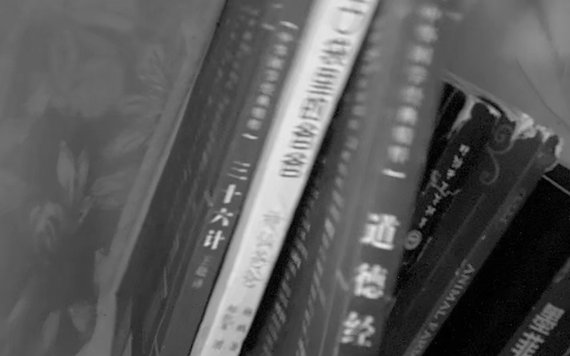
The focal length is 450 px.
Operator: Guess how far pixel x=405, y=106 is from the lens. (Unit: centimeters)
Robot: 8.9 cm
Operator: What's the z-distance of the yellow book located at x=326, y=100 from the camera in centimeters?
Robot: 11.1 cm
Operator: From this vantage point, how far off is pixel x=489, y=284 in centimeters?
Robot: 13.0 cm
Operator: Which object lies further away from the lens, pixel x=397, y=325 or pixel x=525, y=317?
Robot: pixel x=397, y=325
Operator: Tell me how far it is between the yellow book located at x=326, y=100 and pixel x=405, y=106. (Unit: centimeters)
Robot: 2.7 cm
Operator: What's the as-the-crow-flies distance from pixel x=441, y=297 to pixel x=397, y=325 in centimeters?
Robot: 1.7 cm
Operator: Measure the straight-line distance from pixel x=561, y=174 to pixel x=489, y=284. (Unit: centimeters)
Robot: 3.7 cm
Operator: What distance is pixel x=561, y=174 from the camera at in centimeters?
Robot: 12.0 cm
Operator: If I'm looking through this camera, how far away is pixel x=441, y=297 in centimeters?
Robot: 13.0 cm
